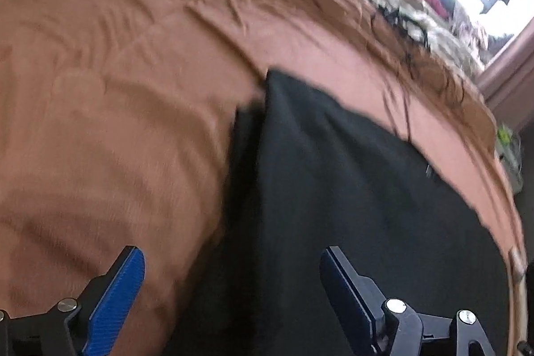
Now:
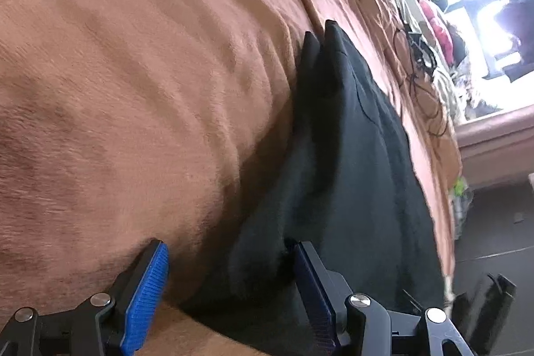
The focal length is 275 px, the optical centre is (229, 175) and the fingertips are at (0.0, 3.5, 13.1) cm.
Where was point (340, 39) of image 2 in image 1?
[280, 96]
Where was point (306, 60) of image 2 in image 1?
[238, 143]
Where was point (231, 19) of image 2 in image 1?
[143, 151]
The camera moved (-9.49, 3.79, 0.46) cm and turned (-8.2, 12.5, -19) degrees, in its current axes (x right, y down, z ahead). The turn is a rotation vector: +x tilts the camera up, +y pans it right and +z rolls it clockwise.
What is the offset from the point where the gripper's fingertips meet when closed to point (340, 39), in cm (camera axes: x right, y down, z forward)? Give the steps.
Same point in image 1: (280, 96)
Lens distortion: too large to triangulate
Estimated depth ≈ 21.7 cm
Right of the camera ≈ 10.3 cm
Down from the camera ≈ -12.5 cm
Offset = (right, down, depth) - fingertips = (10.3, -12.5, 21.7) - (0.0, 3.5, 13.1) = (10.3, -16.0, 8.6) cm
Between the fingers? no
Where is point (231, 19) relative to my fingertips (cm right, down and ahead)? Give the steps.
Same point in image 1: (143, 151)
Lens distortion: significant, but it mostly cancels in the depth
Without the rotation = (143, 151) rotated by (8.2, -12.5, 19) degrees = (90, 65)
Parallax in x = 90 - 231 = -141 px
Pixels from centre = 90 - 229 = -139 px
Depth = (focal length * move right - pixels from centre * move ahead) / parallax = (275 * (-9.49) - (-139) * 0.46) / (-141) = (-2609.75 - (-63.94)) / (-141) = -2545.81 / (-141) = 18.1 cm
Right of the camera ≈ 0.2 cm
Down from the camera ≈ -11.6 cm
Offset = (right, down, depth) - fingertips = (0.2, -11.6, 18.1) - (0.0, 3.5, 13.1) = (0.2, -15.1, 5.0) cm
Between the fingers? no
